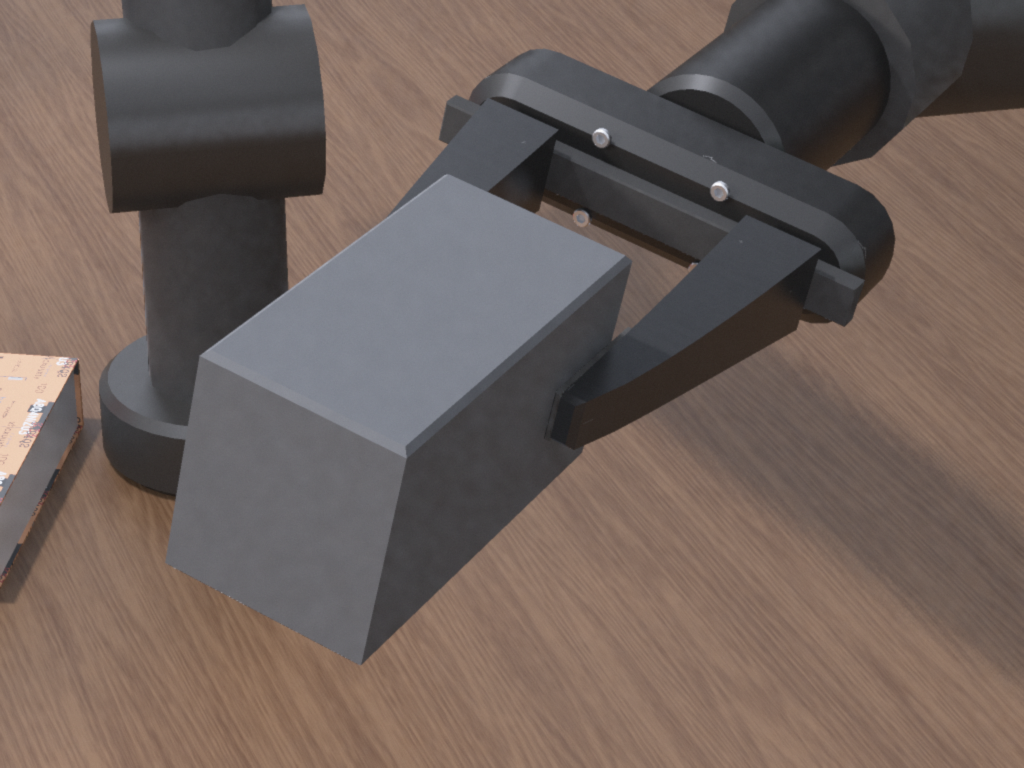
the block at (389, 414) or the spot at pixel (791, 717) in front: The block at (389, 414).
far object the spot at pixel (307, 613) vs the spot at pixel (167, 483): The spot at pixel (167, 483).
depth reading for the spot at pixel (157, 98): 1.117 m.
